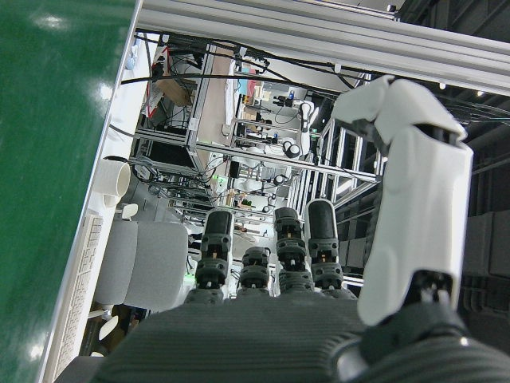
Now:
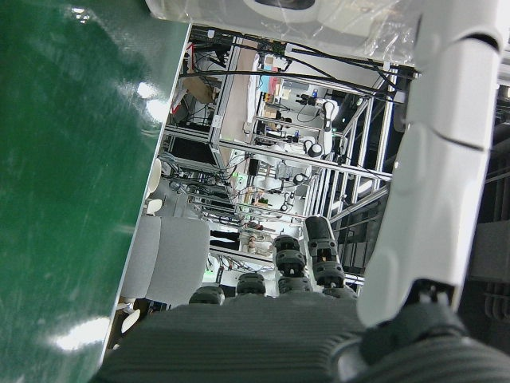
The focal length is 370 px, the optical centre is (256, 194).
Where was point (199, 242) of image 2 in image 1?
[178, 245]
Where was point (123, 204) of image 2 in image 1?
[56, 208]
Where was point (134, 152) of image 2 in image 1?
[66, 157]
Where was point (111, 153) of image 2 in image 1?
[35, 158]
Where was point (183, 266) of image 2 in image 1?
[162, 270]
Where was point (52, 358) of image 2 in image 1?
out of view
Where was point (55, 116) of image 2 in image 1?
out of view
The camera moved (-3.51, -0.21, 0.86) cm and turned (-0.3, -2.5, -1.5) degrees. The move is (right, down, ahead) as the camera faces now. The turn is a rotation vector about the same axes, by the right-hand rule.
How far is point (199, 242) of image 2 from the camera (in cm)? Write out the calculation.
Match in image 1: (178, 245)
Lens distortion: small
With the camera's turn undone = (178, 245) rotated by (0.3, 2.5, 1.5) degrees = (193, 241)
Parallax in x = 193 - 199 = -6 px, too small to triangulate
Estimated depth ≈ 185.3 cm
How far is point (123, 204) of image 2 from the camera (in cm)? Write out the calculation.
Match in image 1: (56, 208)
Lens distortion: small
With the camera's turn undone = (56, 208) rotated by (0.3, 2.5, 1.5) degrees = (76, 201)
Parallax in x = 76 - 123 = -47 px
Pixels from centre = 76 - 256 = -180 px
Depth = (focal length × move right - pixels from centre × move ahead) / parallax = (370 × (-3.51) - (-180) × 0.86) / (-47) = (-1298.7 - (-154.8)) / (-47) = -1143.9 / (-47) = 24.3 cm
